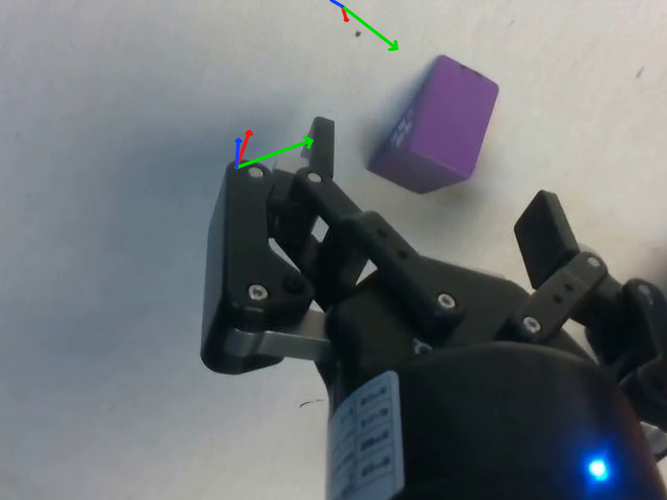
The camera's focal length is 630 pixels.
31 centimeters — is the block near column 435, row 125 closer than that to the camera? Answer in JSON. {"value": true}
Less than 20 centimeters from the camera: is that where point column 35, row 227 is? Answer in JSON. {"value": false}
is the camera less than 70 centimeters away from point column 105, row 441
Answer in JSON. {"value": true}
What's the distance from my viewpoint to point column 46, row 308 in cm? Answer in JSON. {"value_cm": 33.0}
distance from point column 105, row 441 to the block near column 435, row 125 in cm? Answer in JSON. {"value_cm": 29.3}
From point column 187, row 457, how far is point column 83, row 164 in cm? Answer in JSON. {"value_cm": 21.8}
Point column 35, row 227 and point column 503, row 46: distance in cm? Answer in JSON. {"value_cm": 22.1}
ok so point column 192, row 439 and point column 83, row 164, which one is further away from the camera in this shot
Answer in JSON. {"value": "point column 192, row 439"}
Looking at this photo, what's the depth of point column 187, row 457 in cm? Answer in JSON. {"value_cm": 41.3}
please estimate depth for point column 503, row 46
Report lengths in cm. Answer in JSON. {"value_cm": 24.5}
